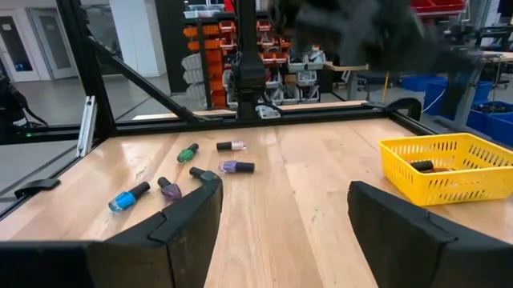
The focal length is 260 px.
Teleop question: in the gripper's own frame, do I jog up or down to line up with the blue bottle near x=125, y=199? down
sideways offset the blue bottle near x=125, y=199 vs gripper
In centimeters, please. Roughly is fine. 20 centimeters left
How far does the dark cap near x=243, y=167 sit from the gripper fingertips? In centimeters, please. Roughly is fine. 34 centimeters
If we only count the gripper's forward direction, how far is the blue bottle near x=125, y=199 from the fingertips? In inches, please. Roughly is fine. 9 inches
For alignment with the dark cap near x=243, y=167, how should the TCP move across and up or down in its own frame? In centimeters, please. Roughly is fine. 4 centimeters left, then 14 centimeters down
